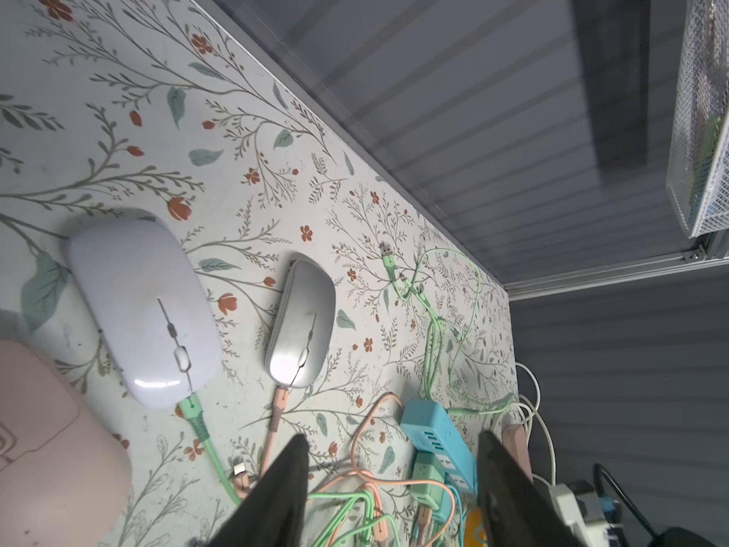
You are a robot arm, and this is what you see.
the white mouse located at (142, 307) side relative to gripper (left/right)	left
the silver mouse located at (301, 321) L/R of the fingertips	left
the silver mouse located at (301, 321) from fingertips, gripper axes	3.1 inches left, 2.7 inches down, 6.3 inches forward
